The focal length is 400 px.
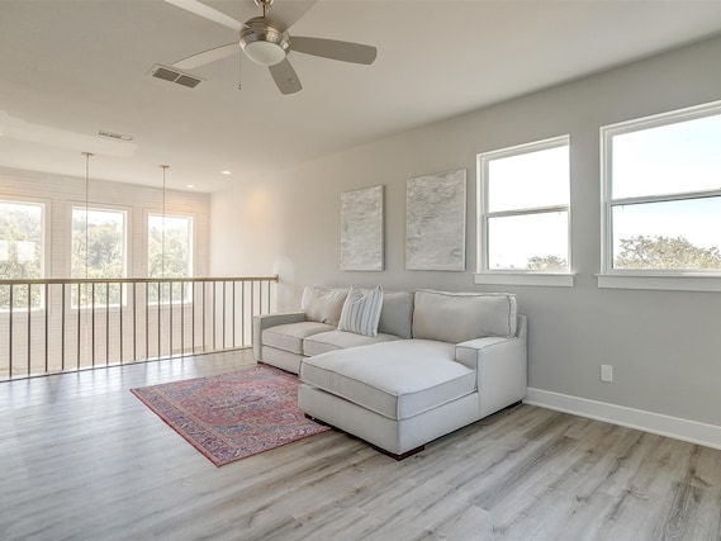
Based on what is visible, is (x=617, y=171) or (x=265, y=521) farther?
(x=617, y=171)

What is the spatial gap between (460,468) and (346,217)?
3485 mm

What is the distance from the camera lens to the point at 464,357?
289cm

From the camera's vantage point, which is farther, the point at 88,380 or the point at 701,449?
the point at 88,380

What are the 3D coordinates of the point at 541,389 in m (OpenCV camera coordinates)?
(1.54, 1.01, 3.37)

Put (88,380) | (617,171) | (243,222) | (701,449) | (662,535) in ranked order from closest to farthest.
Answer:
(662,535) < (701,449) < (617,171) < (88,380) < (243,222)

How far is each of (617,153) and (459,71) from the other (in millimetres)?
1374

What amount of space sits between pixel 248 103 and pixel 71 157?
3547mm

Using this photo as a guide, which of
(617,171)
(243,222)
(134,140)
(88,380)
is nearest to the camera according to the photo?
(617,171)

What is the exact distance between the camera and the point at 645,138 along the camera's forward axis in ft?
9.53

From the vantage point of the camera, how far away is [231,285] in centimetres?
769

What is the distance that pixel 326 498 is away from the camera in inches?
80.0

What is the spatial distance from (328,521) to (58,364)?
22.4ft

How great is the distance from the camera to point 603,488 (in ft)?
6.84

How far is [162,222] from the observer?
7.94 meters

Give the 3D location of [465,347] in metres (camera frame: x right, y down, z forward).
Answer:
(0.77, 0.56, 2.91)

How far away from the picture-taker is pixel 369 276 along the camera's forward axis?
498cm

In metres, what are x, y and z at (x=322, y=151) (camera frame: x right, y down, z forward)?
(-0.49, -1.57, 5.33)

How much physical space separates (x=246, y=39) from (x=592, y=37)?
7.20 feet

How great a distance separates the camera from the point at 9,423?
9.88 feet

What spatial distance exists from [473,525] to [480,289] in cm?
231

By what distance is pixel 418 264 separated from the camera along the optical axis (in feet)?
14.2

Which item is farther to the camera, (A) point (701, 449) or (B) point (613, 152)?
(B) point (613, 152)
